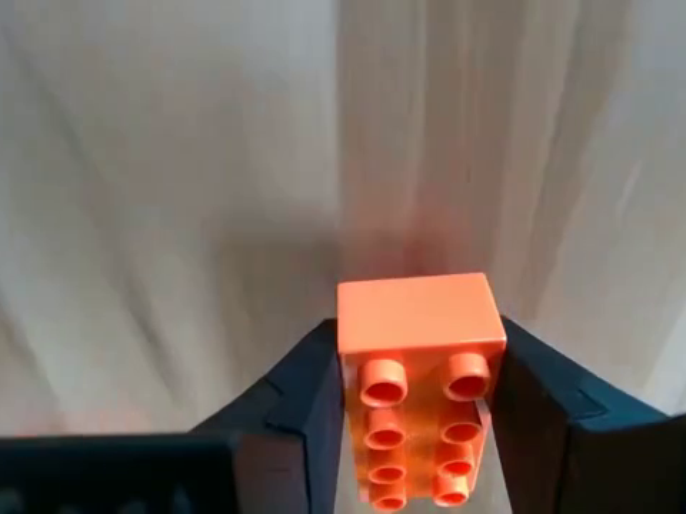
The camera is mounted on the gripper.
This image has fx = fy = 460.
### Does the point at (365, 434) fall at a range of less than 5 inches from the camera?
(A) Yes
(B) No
A

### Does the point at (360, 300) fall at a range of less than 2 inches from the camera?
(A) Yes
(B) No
B

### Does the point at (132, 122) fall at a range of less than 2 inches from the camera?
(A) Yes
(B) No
B

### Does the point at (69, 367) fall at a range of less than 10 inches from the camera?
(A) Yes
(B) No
A

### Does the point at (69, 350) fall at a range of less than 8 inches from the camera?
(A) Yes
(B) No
A

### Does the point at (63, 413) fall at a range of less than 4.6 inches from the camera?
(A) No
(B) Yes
A

